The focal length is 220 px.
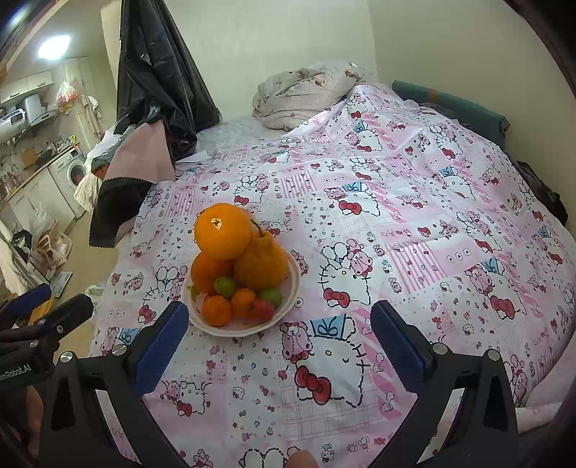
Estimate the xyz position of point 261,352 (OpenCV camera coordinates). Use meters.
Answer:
(-0.023, 0.152, 0.272)

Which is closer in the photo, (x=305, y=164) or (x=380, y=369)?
(x=380, y=369)

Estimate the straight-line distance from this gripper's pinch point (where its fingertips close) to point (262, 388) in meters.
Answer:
0.186

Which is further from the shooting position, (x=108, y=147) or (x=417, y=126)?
(x=108, y=147)

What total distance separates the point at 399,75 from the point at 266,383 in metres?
1.753

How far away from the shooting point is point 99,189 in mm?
432

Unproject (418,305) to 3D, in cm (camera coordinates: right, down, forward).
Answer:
(20.5, 9.8, 26.8)

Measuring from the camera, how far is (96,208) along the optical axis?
454 mm

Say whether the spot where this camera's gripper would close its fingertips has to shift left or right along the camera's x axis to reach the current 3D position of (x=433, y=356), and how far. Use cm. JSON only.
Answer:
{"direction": "right", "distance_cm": 5.5}

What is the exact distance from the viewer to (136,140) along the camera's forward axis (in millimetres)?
564

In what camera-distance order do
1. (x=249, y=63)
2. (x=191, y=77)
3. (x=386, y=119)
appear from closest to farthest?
1. (x=386, y=119)
2. (x=191, y=77)
3. (x=249, y=63)

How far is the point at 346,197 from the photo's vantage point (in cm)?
47.6

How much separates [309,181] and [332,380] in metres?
0.464

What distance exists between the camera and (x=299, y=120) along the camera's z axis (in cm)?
85.1

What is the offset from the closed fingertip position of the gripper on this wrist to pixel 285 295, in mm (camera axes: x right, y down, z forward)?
(9, 49, 201)

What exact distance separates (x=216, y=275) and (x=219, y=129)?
1249 millimetres

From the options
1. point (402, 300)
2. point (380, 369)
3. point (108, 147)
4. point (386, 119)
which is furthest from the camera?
point (108, 147)

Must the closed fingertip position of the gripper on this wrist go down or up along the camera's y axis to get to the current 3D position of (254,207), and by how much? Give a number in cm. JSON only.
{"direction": "up", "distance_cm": 11.1}

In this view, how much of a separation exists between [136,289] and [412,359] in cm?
45.3

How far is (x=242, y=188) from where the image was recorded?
23.40 inches

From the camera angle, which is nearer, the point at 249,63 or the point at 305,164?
the point at 305,164

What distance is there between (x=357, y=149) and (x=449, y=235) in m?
0.459

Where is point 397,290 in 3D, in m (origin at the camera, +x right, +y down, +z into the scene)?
(0.182, 0.079, 0.298)

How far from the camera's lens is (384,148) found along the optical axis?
632 millimetres

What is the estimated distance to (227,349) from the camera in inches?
11.03

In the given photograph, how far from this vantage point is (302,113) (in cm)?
82.9

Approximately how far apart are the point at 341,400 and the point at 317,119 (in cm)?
92.4
